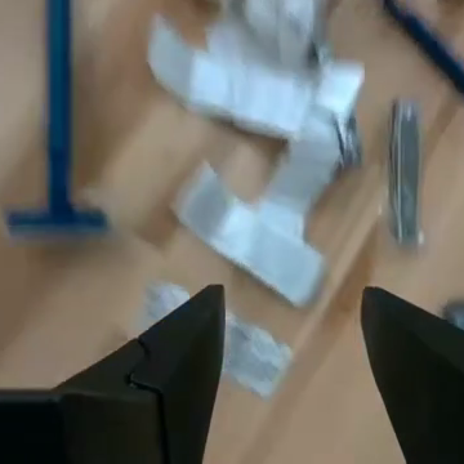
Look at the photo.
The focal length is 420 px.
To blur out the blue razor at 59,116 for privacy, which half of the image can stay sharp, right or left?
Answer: Right.
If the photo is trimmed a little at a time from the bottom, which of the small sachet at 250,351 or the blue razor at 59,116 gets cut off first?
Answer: The small sachet.
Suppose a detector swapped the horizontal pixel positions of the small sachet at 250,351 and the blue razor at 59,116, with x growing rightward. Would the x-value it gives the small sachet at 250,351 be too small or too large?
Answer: Too small.
